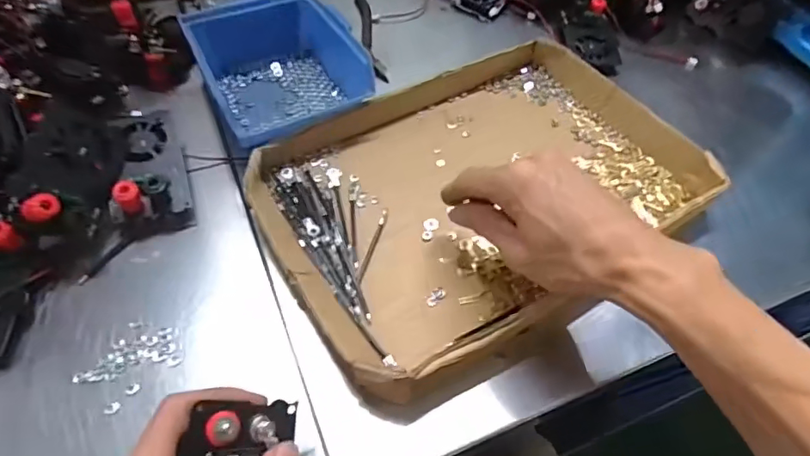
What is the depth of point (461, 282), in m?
0.396
